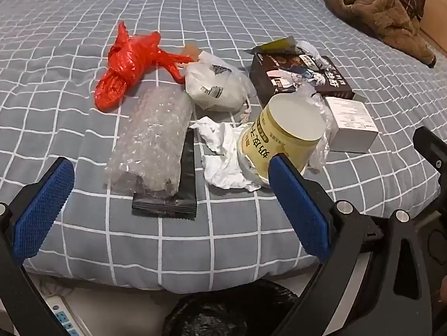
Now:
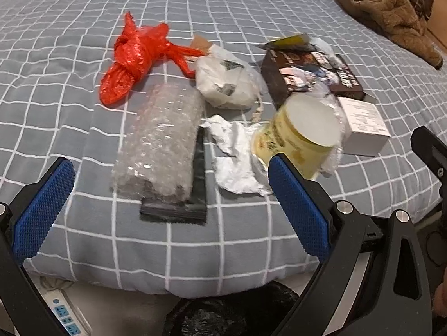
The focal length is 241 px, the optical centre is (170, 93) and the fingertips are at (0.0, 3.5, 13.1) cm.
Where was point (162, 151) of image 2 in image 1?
[152, 148]
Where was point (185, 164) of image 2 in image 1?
[174, 160]
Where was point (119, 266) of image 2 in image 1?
[113, 260]
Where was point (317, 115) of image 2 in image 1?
[301, 112]
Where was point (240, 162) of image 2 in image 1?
[227, 160]
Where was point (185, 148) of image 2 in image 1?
[175, 145]
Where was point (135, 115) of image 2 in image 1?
[128, 118]
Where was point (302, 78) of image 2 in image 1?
[288, 80]
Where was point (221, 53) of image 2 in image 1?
[211, 59]
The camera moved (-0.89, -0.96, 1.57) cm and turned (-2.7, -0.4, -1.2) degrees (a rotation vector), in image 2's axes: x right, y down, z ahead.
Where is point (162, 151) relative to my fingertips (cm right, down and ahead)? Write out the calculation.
Match in image 1: (152, 148)
Lens distortion: small
Without the rotation = (152, 148) rotated by (2.7, 0.4, 1.2) degrees = (153, 136)
Disparity in y = 136 - 151 = -15 px
Pixels from centre = 136 - 93 = 43 px
Depth = (focal length · move down - pixels from centre · move ahead) / disparity = (241 · (-0.96) - 43 · 1.57) / (-15) = (-231.36 - 67.51) / (-15) = -298.87 / (-15) = 19.9 cm
Right of the camera = (x - centre x) · depth / focal length = (162 - 170) · 19.9 / 241 = -0.7 cm
Down from the camera = (y - centre y) · depth / focal length = (151 - 93) · 19.9 / 241 = 4.8 cm
From the fingertips = (right, down, depth) - fingertips = (-0.7, 4.8, 19.9) - (0.0, 3.5, 13.1) = (-0.7, 1.3, 6.8) cm
Between the fingers? no
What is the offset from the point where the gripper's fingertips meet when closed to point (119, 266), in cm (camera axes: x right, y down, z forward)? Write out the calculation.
Match in image 1: (113, 260)
Lens distortion: too large to triangulate
Depth ≈ 17.5 cm
Right of the camera ≈ -4.6 cm
Down from the camera ≈ 15.6 cm
From the fingertips = (right, down, depth) - fingertips = (-4.6, 15.6, 17.5) - (0.0, 3.5, 13.1) = (-4.6, 12.1, 4.4) cm
Between the fingers? no
